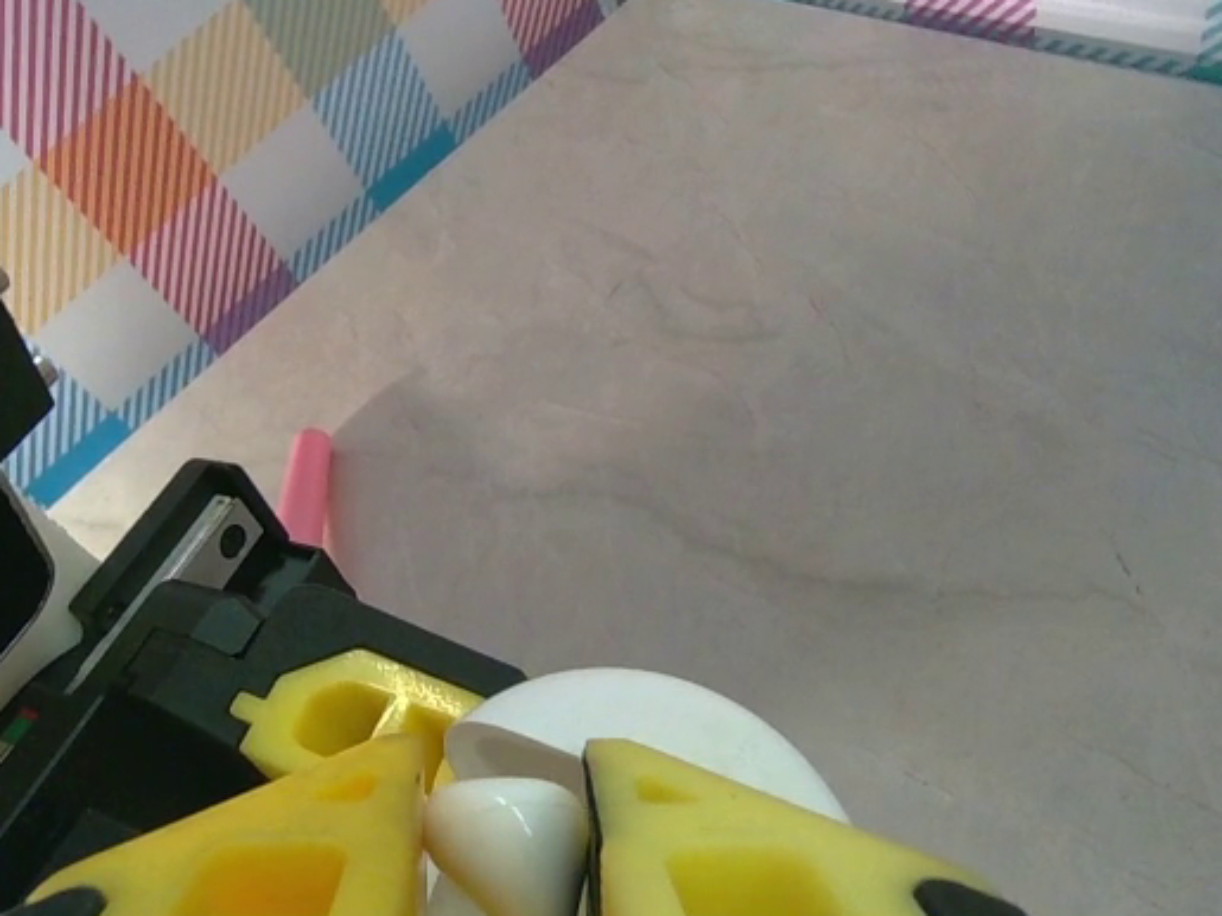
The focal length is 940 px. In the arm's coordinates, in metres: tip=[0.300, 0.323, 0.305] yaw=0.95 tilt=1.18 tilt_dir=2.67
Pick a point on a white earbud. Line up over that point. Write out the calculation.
White earbud: at (506, 838)
Spot straight below the gripper: (506, 789)
Offset right in the image ≈ 0.005 m
Offset up in the image ≈ -0.009 m
Image right, in the arm's axes = (cos(yaw), sin(yaw)) = (cos(0.95), sin(0.95)) = (0.582, 0.813)
Image up, in the arm's axes = (-sin(yaw), cos(yaw)) = (-0.813, 0.582)
Move = offset right · image right + offset up · image up = 0.005 · (0.582, 0.813) + (-0.009) · (-0.813, 0.582) = (0.010, -0.001) m
Goal = tip + move = (0.300, 0.323) + (0.010, -0.001) = (0.310, 0.322) m
Distance to move = √(0.010² + (-0.001)²) = 0.010 m
Lined up before the move (within 0.02 m)? 0.010 < 0.02, so yes
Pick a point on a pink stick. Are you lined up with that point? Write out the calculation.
Pink stick: at (304, 482)
Spot straight below the gripper: (506, 789)
Offset right in the image ≈ -0.218 m
Offset up in the image ≈ 0.286 m
Image right, in the arm's axes = (cos(yaw), sin(yaw)) = (cos(0.95), sin(0.95)) = (0.582, 0.813)
Image up, in the arm's axes = (-sin(yaw), cos(yaw)) = (-0.813, 0.582)
Move = offset right · image right + offset up · image up = -0.218 · (0.582, 0.813) + 0.286 · (-0.813, 0.582) = (-0.359, -0.011) m
Goal = tip + move = (0.300, 0.323) + (-0.359, -0.011) = (-0.059, 0.312) m
Distance to move = √((-0.359)² + (-0.011)²) = 0.359 m
Lined up (within 0.02 m)? 0.359 ≥ 0.02, so no
